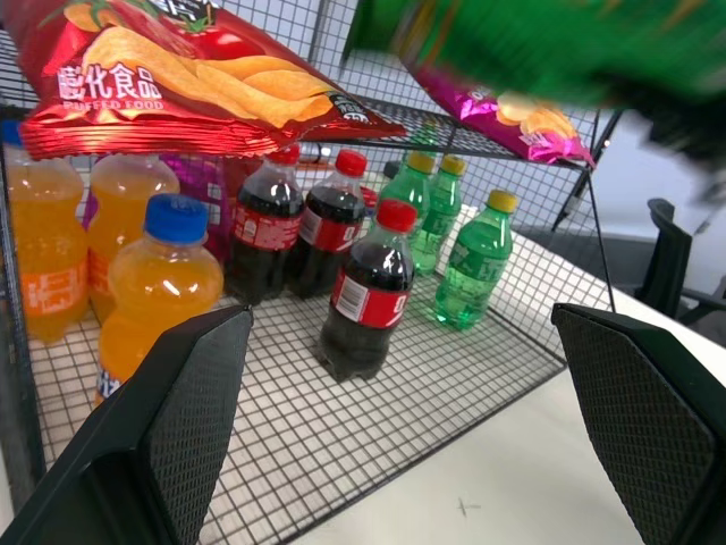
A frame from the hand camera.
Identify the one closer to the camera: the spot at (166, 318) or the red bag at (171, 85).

the red bag at (171, 85)

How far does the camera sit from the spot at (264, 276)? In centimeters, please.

about 40 cm

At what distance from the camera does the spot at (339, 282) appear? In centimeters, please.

about 34 cm

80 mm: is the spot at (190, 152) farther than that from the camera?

yes

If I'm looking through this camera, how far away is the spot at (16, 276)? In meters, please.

about 0.13 m

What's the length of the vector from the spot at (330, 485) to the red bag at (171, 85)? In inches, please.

about 10 in

